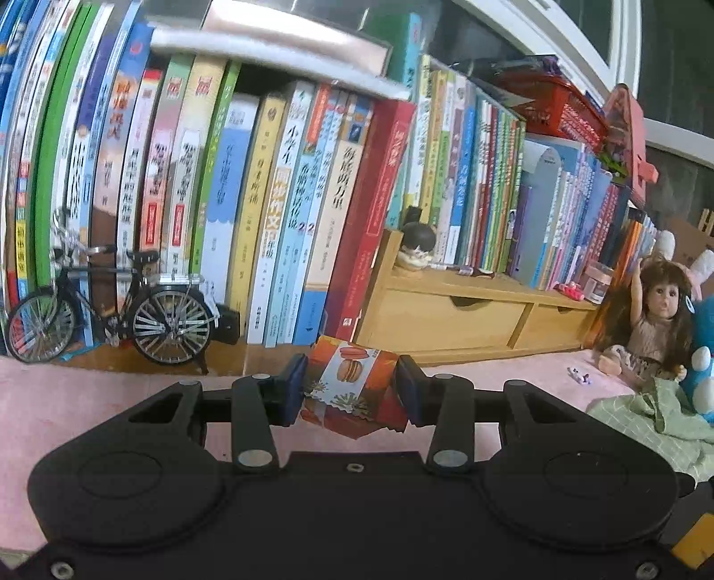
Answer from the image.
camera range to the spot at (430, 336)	13.3 in.
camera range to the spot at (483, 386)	12.4 in.
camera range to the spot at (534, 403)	3.1 in.
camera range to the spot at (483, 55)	19.0 in.
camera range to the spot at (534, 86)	15.6 in.
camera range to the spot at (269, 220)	10.3 in.
